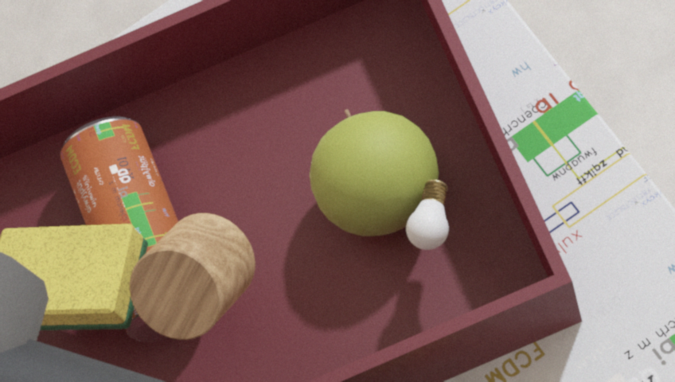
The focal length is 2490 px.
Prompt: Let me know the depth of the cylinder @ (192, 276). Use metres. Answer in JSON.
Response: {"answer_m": 1.41}

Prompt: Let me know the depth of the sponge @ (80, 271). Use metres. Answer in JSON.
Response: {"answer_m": 1.46}

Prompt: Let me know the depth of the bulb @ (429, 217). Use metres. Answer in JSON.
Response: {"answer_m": 1.44}

